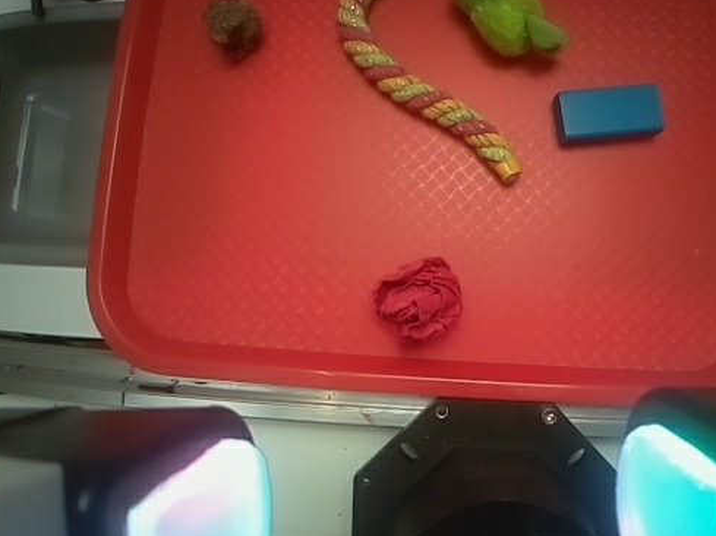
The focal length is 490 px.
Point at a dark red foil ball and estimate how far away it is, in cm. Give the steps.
Position in the image: (419, 299)
Opposite edges: (390, 321), (457, 278)
Size in pixels = sqrt((457 - 390)**2 + (321 - 278)**2) = 80 px
Physical size ~ 4.3 cm
Distance from the camera = focal length * physical size / size in pixels = 490 * 4.3 / 80 = 26.3 cm
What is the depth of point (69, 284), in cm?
29.9
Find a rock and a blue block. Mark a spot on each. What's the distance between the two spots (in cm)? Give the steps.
Rock: pixel (235, 27), depth ~ 27.9 cm
Blue block: pixel (609, 113), depth ~ 27.9 cm
Offset in the image plane ~ 22.7 cm
Depth offset = 27.9 - 27.9 = 0.0 cm
Distance = sqrt(offset in the image plane**2 + depth offset**2) = sqrt(22.7**2 + 0.0**2) = 22.7 cm
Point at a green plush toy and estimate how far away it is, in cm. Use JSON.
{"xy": [505, 9], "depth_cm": 26.5}
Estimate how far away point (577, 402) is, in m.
0.274
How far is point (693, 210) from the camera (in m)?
0.288
